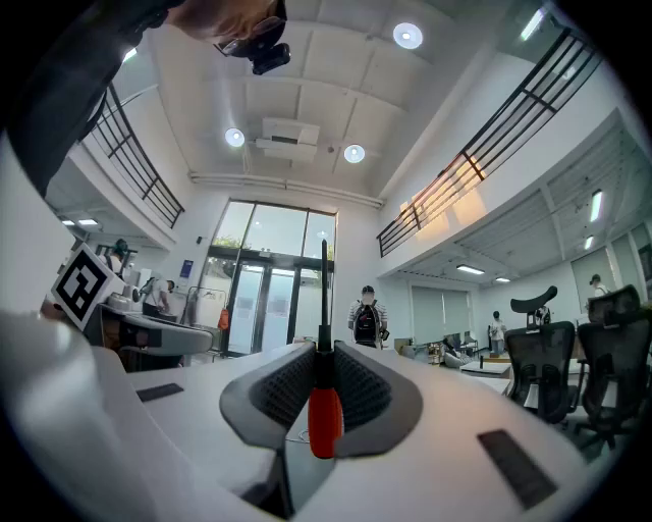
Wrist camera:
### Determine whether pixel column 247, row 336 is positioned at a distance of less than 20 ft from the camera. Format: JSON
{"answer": true}

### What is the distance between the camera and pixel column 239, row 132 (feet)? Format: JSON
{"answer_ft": 8.8}

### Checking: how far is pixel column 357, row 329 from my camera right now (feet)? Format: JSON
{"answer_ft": 6.2}

